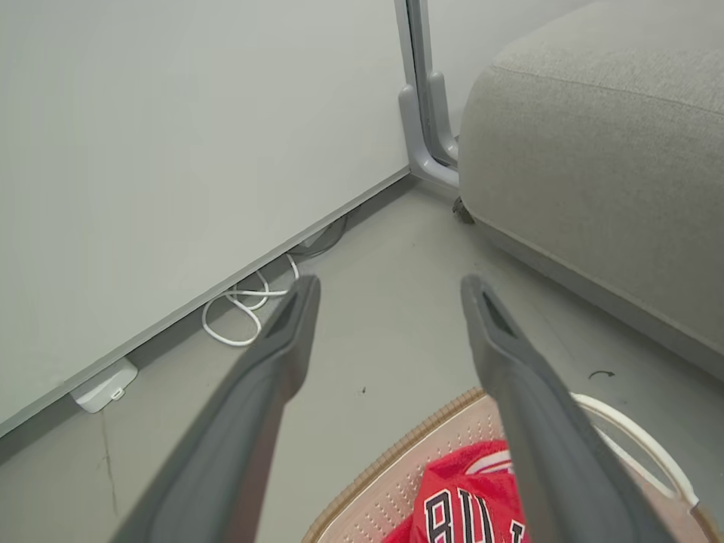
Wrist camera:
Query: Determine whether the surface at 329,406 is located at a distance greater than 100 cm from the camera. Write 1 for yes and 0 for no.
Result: 0
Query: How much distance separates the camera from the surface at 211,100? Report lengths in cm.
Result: roughly 52.9 cm
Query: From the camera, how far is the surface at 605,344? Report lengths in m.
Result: roughly 0.495 m
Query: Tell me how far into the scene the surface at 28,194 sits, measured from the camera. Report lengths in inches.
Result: roughly 18.5 in
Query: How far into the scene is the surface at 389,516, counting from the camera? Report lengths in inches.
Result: roughly 14.4 in
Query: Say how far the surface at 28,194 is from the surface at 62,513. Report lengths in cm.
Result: roughly 43.9 cm
